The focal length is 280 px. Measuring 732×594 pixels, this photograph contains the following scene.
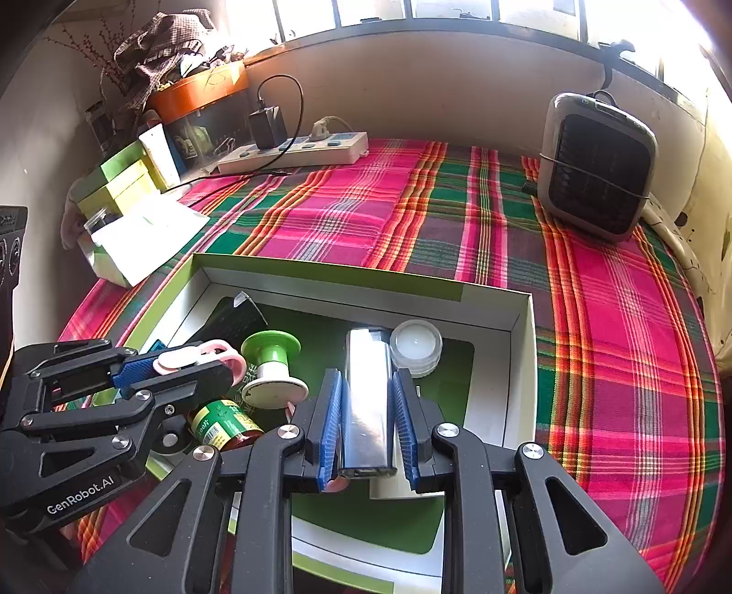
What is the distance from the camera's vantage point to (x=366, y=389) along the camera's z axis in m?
0.117

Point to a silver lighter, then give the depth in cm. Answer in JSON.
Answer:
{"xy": [366, 402], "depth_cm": 11.2}

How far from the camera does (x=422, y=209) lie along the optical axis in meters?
0.254

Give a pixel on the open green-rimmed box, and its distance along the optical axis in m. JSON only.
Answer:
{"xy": [519, 347], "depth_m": 0.132}

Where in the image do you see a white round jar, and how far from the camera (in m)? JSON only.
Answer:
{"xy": [417, 345], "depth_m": 0.140}

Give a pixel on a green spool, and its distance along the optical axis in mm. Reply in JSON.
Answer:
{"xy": [270, 366], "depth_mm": 133}

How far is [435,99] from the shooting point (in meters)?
0.361

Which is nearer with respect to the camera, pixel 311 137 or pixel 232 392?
pixel 232 392

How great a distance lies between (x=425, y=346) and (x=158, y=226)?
1.124 feet

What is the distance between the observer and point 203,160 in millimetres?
486

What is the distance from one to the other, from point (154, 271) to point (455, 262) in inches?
12.40

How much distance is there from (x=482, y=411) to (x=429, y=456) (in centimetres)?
7.4

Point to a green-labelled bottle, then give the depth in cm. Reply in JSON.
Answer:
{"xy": [222, 423], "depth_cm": 11.0}

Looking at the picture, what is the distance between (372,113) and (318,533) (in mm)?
569

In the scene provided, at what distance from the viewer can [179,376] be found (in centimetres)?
10.2

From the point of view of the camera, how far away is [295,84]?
0.433 metres

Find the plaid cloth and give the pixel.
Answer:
[618,320]

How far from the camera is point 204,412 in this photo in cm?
11.3

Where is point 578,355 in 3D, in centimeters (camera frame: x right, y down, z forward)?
(13.7, 3.1, 14.0)

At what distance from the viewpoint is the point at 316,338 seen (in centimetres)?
17.3

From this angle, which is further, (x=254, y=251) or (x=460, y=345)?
(x=254, y=251)

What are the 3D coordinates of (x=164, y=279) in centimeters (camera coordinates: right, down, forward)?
(-21.2, -2.8, 24.4)

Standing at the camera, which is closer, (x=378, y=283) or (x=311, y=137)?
(x=378, y=283)
